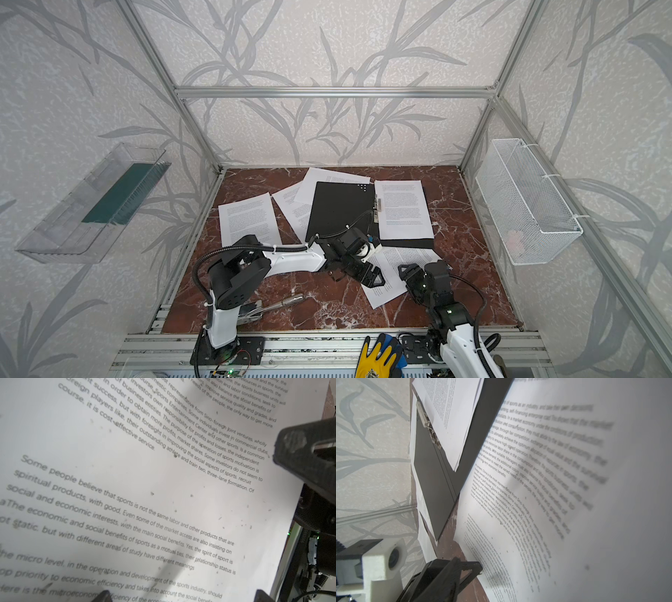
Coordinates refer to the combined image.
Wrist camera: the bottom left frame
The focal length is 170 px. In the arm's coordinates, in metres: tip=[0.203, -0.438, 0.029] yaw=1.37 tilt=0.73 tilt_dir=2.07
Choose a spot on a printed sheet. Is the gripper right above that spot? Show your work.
Printed sheet: pixel (124, 509)
Spot straight below the gripper: (159, 583)
Error right in the image ≈ -0.024 m
Error up in the image ≈ 0.047 m
Image right, in the arm's axes = (cos(yaw), sin(yaw)) = (cos(1.37), sin(1.37)) = (0.199, 0.980)
Image up, in the arm's axes = (-sin(yaw), cos(yaw)) = (-0.980, 0.199)
Move = error right · image right + error up · image up = -0.024 · (0.199, 0.980) + 0.047 · (-0.980, 0.199) = (-0.051, -0.014) m
New position = tip + move = (0.203, -0.438) + (-0.051, -0.014) = (0.152, -0.452) m
Distance to move = √((-0.051)² + (-0.014)²) = 0.053 m
Lined up (within 0.02 m)? 0.053 ≥ 0.02, so no
